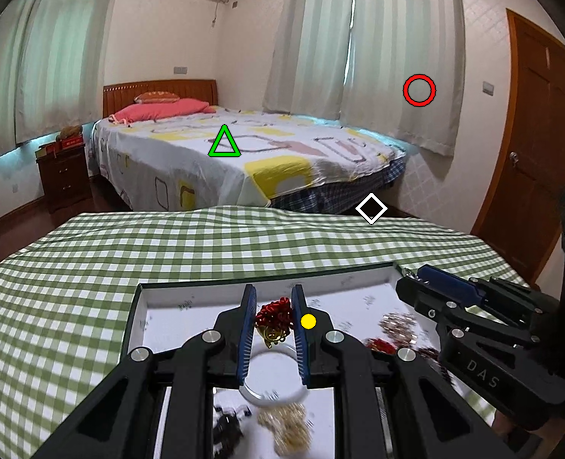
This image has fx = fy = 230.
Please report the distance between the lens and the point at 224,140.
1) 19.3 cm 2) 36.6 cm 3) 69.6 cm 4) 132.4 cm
3
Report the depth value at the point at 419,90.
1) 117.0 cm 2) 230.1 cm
1
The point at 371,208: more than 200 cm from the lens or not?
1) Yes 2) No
2
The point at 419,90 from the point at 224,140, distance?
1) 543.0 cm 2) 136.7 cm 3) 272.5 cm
2
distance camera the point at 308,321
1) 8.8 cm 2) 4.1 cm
1
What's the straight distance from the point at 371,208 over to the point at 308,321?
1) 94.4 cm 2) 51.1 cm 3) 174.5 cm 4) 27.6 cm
3
